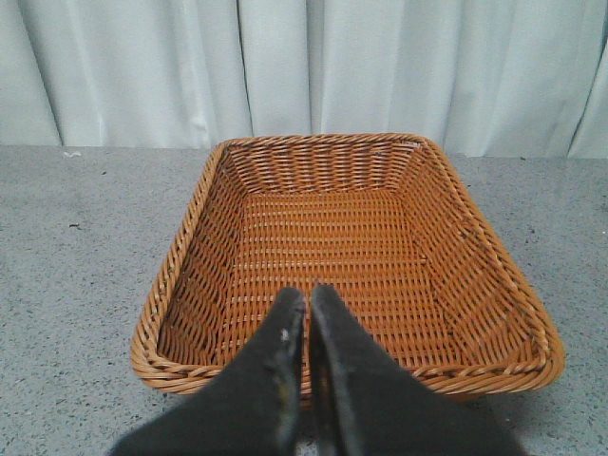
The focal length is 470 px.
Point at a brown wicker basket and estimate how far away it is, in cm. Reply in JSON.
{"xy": [368, 214], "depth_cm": 48.7}
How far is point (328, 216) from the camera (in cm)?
48.6
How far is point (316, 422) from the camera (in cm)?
9.5
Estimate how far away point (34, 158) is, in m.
0.645
